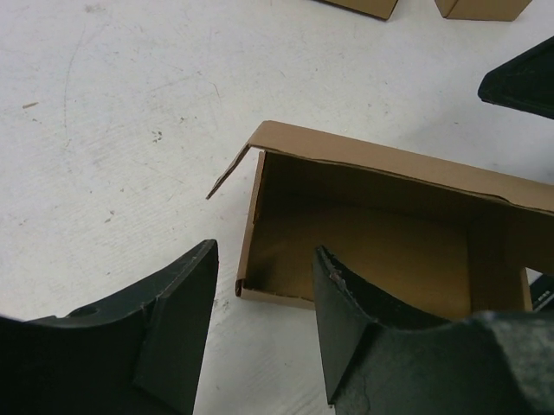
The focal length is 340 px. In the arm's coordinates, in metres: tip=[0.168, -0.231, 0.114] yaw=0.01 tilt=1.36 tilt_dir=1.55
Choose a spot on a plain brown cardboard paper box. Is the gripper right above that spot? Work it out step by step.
Plain brown cardboard paper box: at (445, 233)
Going straight down, the gripper lands at: (252, 293)
Gap right in the image ≈ 0.157 m
Gap up in the image ≈ 0.056 m
Image right, in the arm's axes = (cos(yaw), sin(yaw)) = (cos(0.01), sin(0.01)) = (1.000, 0.010)
Image up, in the arm's axes = (-sin(yaw), cos(yaw)) = (-0.010, 1.000)
Move = gap right × image right + gap up × image up = 0.157 × (1.000, 0.010) + 0.056 × (-0.010, 1.000) = (0.156, 0.058) m
Target = tip + move = (0.168, -0.231) + (0.156, 0.058) = (0.324, -0.173) m
Length of the move = √(0.156² + 0.058²) = 0.166 m
Lined up (within 0.02 m)? 0.166 ≥ 0.02, so no
